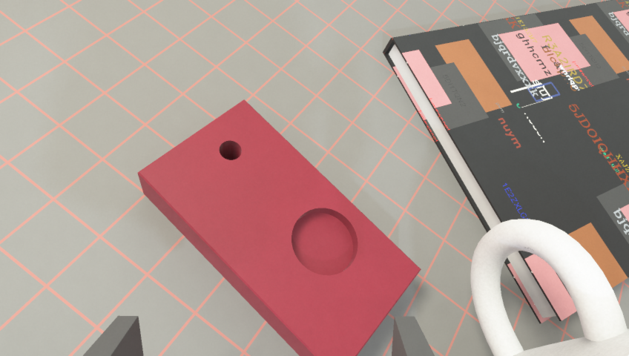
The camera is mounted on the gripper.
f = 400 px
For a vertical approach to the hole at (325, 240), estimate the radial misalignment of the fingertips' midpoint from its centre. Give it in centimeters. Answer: 4 cm.
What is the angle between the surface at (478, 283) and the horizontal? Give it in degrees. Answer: 75°.
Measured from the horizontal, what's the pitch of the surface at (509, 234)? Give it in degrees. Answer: 87°.
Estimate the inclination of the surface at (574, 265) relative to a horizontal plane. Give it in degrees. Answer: 50°.
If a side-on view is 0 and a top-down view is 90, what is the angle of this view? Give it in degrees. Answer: 61°.
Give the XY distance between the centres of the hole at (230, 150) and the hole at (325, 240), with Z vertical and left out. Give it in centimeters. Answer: 5 cm.
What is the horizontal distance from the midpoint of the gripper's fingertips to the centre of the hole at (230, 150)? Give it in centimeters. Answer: 7 cm.
